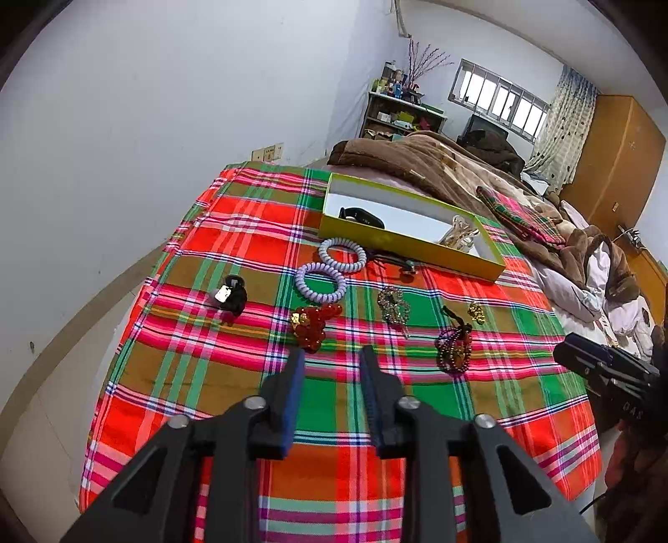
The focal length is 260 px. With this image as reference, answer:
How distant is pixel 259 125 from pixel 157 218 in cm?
63.2

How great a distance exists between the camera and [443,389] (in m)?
0.197

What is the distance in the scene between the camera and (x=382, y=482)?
13.6 cm

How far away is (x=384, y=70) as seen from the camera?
5.944ft

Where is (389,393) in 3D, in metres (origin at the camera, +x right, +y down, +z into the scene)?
(0.021, 0.038, 0.084)

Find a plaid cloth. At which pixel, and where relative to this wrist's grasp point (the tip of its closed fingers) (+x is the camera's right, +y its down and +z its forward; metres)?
(334,417), offset (0.003, 0.058, 0.037)

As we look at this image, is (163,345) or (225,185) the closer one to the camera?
(163,345)

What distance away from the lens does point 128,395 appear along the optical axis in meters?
0.135

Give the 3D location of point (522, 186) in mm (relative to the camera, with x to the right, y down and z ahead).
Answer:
(1385, -725, 1356)

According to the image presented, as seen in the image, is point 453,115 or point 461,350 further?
point 453,115

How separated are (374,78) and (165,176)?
2.111m

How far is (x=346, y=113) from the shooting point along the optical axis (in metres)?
1.692

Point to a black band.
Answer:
(360,217)

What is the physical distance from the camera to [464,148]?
1841mm

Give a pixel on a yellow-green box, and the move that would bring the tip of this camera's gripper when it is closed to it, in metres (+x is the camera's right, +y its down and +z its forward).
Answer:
[418, 244], offset (0.110, -0.087, 0.171)

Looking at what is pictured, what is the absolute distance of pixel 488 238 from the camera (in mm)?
367

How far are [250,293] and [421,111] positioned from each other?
8.203 feet

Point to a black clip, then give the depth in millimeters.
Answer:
(232, 297), 209 millimeters

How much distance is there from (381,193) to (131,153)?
0.734 meters

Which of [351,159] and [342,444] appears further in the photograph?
[351,159]

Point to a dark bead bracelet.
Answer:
(454, 349)

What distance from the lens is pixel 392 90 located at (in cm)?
181.8

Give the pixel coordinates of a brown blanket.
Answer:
(438, 158)
